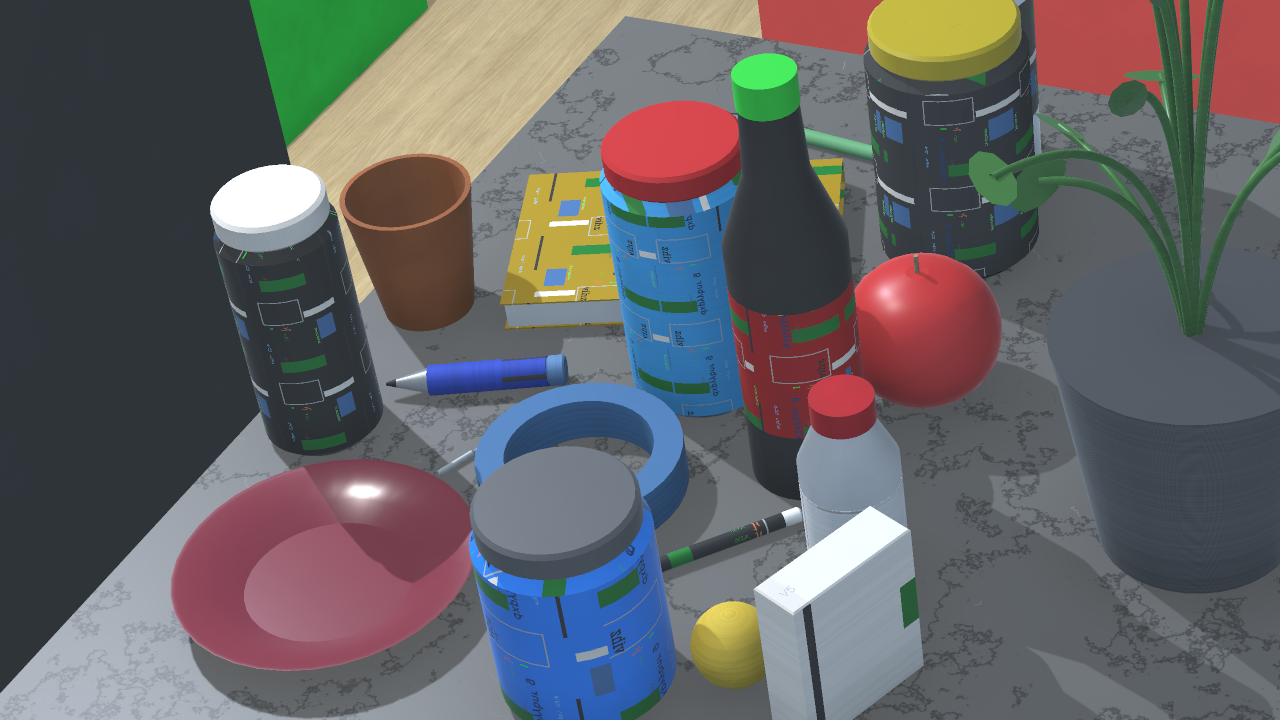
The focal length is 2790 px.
Measured from the camera, the marker at (x=487, y=375) is 1.47 meters away.
The camera sees the plate at (x=323, y=565) at a depth of 1.38 meters.
The estimated depth of the jar at (x=296, y=309) from the camera is 1.39 meters.
Of point (x=416, y=475) and point (x=193, y=372), the one nearer the lens is point (x=416, y=475).
The distance from the camera to the pen at (x=731, y=539) comes out to 1.35 meters.
Subtracting the depth of point (x=589, y=637) from that of point (x=633, y=463) gives 0.19 meters.
